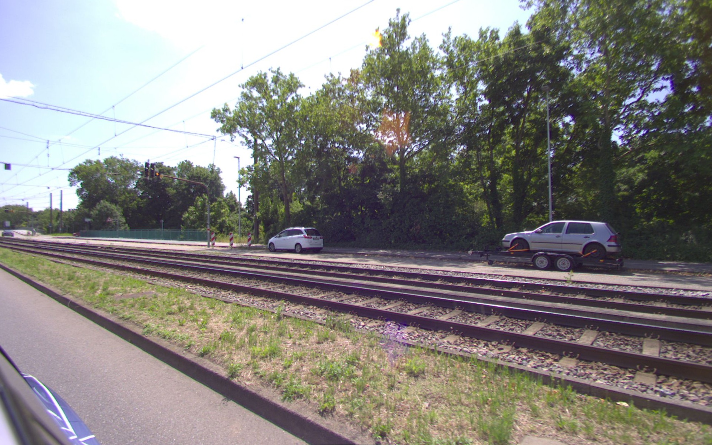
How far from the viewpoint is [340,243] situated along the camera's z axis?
28477mm

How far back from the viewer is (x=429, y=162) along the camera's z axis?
25.6 meters

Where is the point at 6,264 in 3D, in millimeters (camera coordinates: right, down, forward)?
(-13203, 1618, 14177)

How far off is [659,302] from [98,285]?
11329mm

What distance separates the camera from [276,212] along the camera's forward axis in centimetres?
3779

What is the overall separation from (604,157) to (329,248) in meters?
18.2

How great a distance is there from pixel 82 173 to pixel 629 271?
295 ft

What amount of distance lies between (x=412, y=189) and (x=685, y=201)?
14547mm

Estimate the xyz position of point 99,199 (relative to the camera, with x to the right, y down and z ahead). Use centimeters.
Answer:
(-5203, -438, 7661)

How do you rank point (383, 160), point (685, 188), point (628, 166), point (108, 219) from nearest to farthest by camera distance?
point (628, 166) < point (685, 188) < point (383, 160) < point (108, 219)

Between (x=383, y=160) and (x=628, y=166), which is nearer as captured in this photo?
(x=628, y=166)

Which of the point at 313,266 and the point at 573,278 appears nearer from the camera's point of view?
the point at 573,278

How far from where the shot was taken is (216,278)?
11.0 meters

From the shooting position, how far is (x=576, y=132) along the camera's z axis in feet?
74.6

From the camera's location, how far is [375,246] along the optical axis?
26.3 m

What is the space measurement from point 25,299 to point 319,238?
17.0m

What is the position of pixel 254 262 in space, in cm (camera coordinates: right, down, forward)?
(-412, 172, 1594)

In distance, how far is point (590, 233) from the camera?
13.3 meters

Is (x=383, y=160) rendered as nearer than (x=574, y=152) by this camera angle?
No

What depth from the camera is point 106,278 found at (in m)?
9.41

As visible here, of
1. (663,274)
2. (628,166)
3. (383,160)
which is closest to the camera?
(663,274)

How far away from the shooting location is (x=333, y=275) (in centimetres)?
1085

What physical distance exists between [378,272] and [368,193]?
16.1 meters
